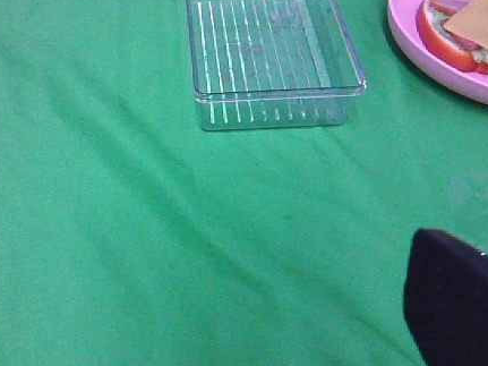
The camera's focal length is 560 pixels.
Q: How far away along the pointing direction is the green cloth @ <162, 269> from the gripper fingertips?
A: Approx. 8.7 in.
